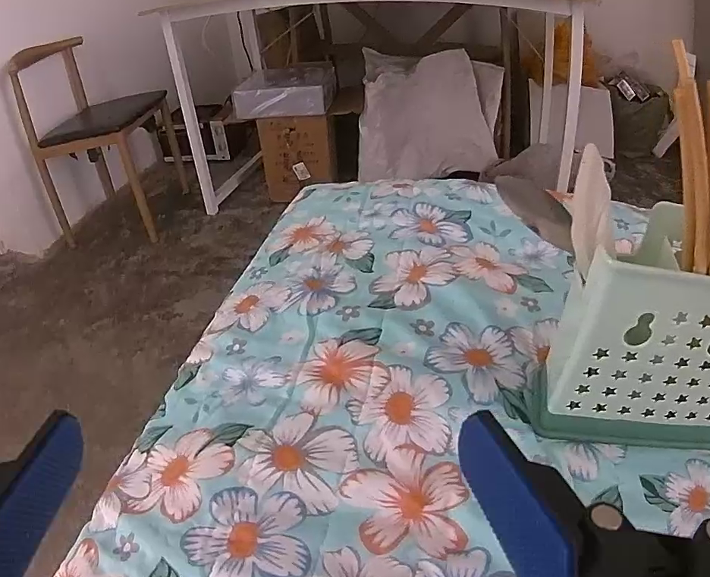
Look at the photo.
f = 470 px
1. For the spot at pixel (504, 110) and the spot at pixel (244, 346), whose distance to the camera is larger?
The spot at pixel (504, 110)
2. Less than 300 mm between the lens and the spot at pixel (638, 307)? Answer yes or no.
Yes
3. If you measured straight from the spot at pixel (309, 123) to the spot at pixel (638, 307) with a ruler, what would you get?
1282 mm
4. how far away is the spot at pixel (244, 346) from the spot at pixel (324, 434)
109 mm
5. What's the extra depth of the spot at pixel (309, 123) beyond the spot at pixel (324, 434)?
1088 mm
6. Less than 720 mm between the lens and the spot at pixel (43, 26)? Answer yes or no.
No
